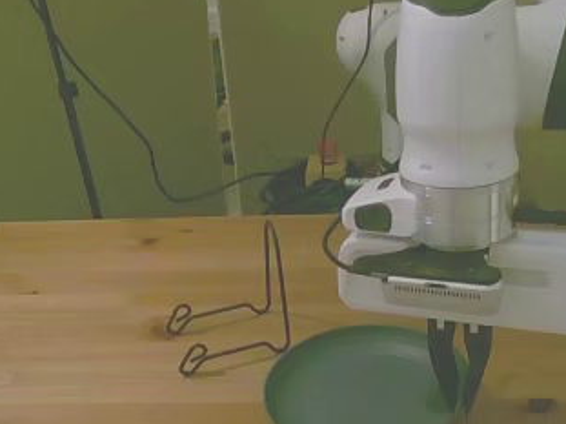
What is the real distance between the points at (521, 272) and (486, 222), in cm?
5.3
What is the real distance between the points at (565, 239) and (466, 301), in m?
0.087
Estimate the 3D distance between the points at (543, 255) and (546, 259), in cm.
0.4
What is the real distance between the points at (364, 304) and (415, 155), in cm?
14.8
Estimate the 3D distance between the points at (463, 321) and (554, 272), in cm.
8.8
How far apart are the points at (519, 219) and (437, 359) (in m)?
0.144
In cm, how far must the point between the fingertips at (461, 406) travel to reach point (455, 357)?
5.1
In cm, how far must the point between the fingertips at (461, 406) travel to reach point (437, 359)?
5.8
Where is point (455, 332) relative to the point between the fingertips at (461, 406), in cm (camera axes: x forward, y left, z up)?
-3.1, 1.1, 6.8
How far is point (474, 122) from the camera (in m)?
0.463
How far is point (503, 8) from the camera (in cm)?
44.8
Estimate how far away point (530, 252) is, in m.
0.509
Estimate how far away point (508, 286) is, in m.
0.529
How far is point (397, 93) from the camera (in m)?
0.486
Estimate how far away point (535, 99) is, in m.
0.530
